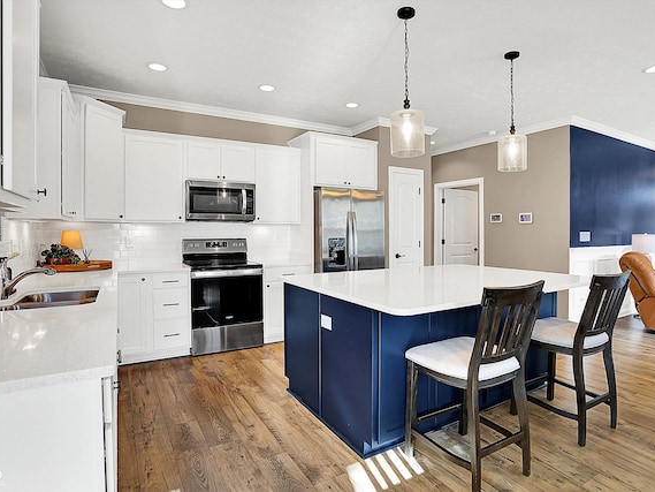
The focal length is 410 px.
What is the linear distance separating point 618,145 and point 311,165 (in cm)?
450

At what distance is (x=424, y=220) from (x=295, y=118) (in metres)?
2.15

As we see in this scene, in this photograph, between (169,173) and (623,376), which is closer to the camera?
(623,376)

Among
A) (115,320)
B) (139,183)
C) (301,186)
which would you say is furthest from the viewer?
(301,186)

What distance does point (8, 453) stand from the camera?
1.08m

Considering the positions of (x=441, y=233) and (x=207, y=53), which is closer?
(x=207, y=53)

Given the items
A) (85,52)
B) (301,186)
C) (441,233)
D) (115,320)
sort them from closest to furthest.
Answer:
(115,320)
(85,52)
(301,186)
(441,233)

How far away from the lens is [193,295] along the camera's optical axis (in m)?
4.00

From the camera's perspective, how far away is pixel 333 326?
2478mm

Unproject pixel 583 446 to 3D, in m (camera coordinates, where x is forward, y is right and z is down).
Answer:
(2.27, 1.45, 1.14)

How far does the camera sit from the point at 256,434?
248cm

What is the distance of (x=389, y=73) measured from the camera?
3.55m

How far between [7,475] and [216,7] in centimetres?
257

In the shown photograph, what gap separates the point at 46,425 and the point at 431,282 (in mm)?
2102

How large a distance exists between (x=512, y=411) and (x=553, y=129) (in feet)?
12.7

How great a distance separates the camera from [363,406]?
223cm

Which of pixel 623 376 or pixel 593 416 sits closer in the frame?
pixel 593 416

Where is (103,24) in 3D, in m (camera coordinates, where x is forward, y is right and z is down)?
(2.79, -1.52, -1.50)

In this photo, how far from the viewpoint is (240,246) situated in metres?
4.78

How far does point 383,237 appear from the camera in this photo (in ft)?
16.3

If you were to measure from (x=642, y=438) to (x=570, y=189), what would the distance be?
3381 mm

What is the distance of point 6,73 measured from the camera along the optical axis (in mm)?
1098

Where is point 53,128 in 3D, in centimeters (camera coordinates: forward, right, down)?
(279, -185, -79)
